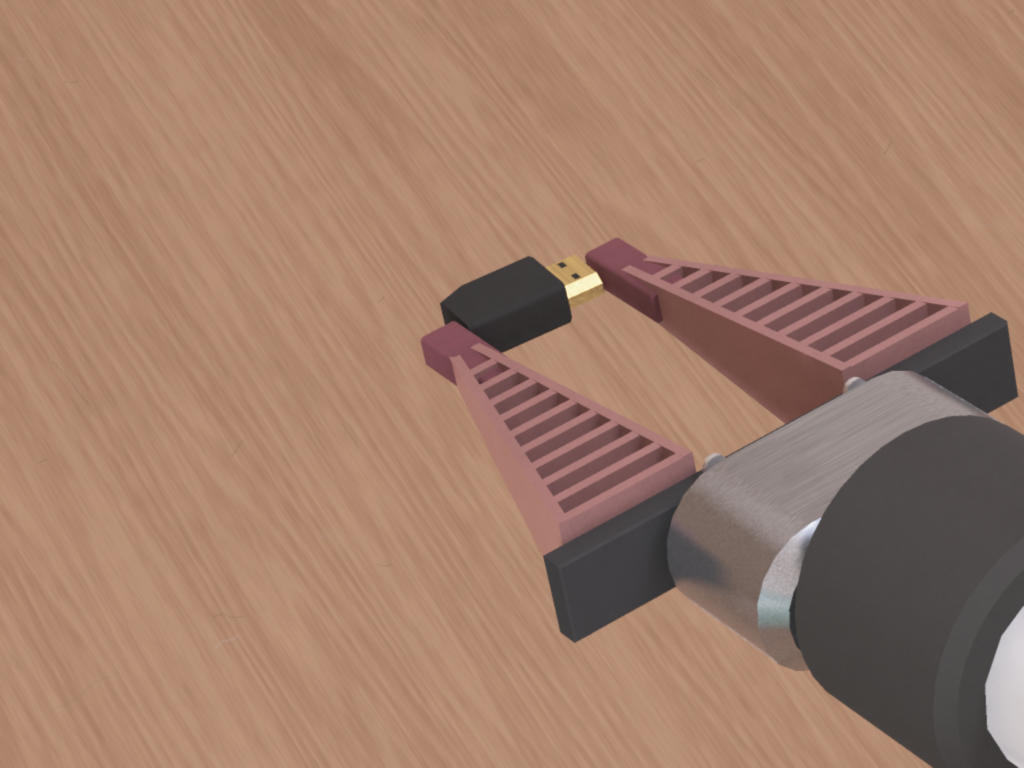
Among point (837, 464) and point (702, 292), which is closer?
point (837, 464)

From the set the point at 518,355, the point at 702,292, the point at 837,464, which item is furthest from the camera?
the point at 518,355

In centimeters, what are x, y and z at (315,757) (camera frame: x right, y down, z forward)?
(-5.8, 11.0, 122.9)

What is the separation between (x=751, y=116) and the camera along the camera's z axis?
137.3 cm

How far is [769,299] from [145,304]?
1.707 ft

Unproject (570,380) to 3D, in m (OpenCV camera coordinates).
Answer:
(0.018, -0.001, 1.310)

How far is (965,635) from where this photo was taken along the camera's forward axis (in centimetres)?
73.1

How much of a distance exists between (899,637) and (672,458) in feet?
0.256

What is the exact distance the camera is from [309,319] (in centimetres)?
133.4

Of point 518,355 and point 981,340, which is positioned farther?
point 518,355

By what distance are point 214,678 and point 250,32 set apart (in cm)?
26.6

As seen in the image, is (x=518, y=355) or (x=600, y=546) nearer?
(x=600, y=546)

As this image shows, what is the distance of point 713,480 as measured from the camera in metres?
0.790

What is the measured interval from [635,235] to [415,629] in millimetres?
166

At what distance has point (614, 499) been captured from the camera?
79.7 cm

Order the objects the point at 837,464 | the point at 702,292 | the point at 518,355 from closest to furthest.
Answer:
the point at 837,464 → the point at 702,292 → the point at 518,355

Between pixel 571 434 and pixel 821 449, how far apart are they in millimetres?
59

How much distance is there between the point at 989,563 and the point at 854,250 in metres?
0.606

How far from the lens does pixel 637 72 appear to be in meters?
1.389

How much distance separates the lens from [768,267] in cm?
133.2

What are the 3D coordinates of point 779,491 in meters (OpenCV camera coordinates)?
(0.050, 0.020, 0.782)

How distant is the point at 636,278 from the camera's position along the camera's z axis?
0.878m

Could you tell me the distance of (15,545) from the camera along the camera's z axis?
128.8 centimetres
